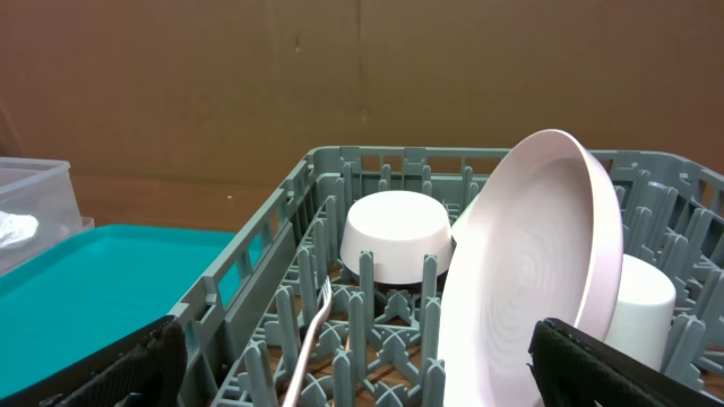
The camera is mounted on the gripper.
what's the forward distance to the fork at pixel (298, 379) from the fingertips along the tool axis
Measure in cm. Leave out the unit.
10.8

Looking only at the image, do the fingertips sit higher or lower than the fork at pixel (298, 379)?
higher

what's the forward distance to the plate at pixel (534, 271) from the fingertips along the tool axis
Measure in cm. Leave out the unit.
12.8

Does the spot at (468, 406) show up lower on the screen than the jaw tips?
yes

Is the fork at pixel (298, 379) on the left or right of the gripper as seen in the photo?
left

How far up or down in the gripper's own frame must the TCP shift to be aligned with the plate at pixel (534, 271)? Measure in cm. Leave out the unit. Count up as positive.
-7.0

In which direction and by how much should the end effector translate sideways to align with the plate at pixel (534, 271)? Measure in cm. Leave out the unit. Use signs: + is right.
+11.4

